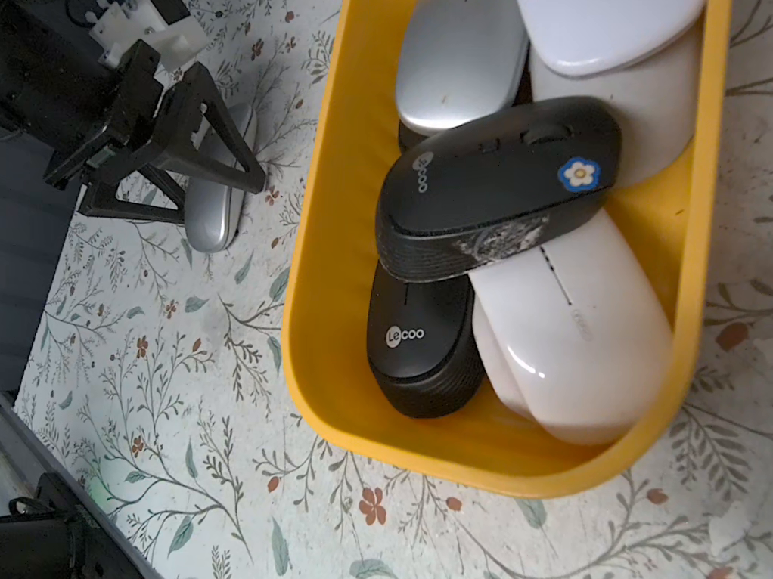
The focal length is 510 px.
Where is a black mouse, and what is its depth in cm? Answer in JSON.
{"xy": [504, 181], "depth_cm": 17.2}
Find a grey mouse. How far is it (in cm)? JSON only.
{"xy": [464, 45], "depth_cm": 21.7}
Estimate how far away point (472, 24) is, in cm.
21.8
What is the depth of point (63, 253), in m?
0.59
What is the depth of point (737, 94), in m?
0.20
